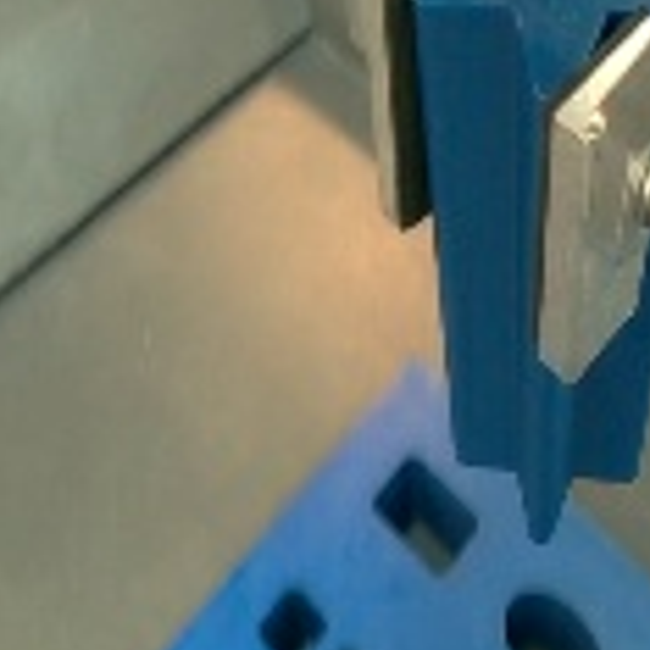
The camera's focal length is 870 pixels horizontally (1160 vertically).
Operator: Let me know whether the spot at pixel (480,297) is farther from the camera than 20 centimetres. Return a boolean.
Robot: false
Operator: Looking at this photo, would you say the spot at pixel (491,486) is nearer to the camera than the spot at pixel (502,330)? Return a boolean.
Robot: false
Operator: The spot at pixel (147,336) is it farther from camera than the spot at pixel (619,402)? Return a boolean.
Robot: true
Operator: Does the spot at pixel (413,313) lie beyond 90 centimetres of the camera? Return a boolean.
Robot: false
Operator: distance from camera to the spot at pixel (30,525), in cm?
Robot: 46.0
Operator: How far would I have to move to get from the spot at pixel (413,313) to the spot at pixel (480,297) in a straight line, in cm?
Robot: 34.1
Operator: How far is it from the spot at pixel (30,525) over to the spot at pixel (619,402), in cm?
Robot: 36.9
